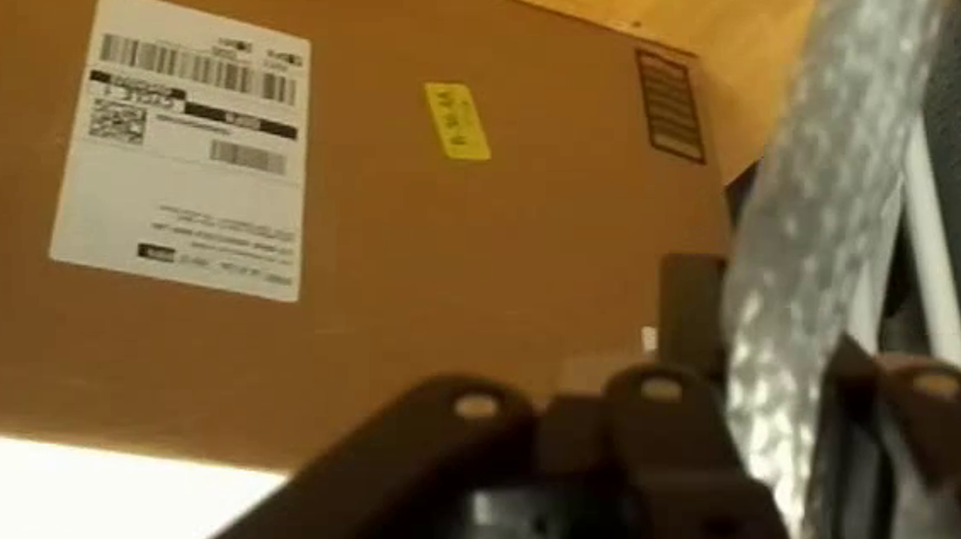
<question>Judging by the image, how wide do you think the white tag is in centimeters?</question>
<answer>Probably around 10.1 cm.</answer>
